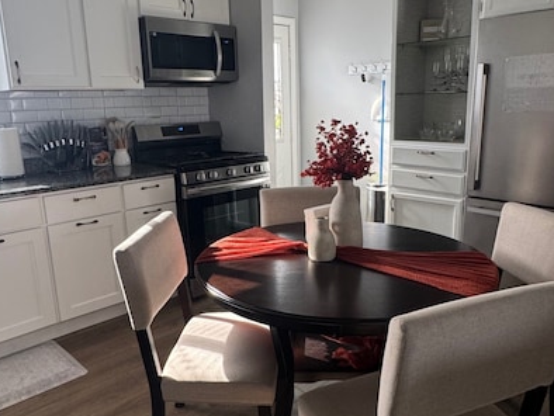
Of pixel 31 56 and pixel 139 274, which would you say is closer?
pixel 139 274

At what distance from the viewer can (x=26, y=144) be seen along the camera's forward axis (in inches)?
119

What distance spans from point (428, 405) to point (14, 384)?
2143mm

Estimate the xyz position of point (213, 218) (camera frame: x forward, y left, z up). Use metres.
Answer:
(3.27, 0.45, -0.07)

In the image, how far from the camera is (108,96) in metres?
3.38

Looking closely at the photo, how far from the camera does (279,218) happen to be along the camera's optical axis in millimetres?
2455

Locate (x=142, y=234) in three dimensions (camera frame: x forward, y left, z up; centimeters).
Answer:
(164, 47, -9)

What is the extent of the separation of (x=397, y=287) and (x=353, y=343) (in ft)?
2.39

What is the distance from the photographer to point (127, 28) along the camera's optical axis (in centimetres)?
313

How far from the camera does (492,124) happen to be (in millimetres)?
2790

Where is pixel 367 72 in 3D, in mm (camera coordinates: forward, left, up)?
(4199, -802, 1202)

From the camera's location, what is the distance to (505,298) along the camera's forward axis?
3.35 ft

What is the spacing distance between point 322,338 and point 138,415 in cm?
89

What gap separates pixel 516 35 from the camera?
2625mm

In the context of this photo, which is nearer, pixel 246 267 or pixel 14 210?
pixel 246 267

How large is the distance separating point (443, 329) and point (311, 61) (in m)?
4.05

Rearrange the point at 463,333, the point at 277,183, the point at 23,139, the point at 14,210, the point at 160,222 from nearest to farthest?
the point at 463,333, the point at 160,222, the point at 14,210, the point at 23,139, the point at 277,183

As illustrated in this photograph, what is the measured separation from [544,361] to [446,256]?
0.63 metres

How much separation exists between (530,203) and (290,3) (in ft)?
9.91

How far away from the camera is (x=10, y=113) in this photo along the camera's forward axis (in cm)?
296

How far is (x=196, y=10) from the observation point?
3.45 metres

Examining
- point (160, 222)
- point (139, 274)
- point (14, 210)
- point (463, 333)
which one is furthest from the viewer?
point (14, 210)
